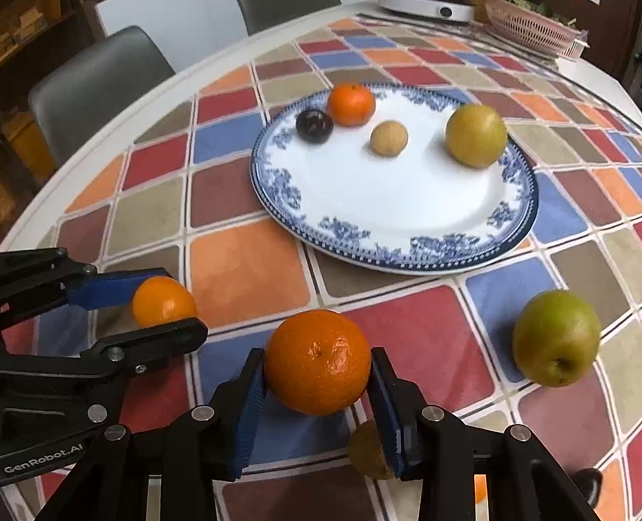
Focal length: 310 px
the point at x=451, y=237 distance from lens: 16.7 cm
range to the point at x=266, y=213: 19.9 cm
real distance the point at x=451, y=237 to the point at x=414, y=509: 14.7 cm
est. distance the point at x=358, y=184 to the point at x=294, y=450: 16.6 cm
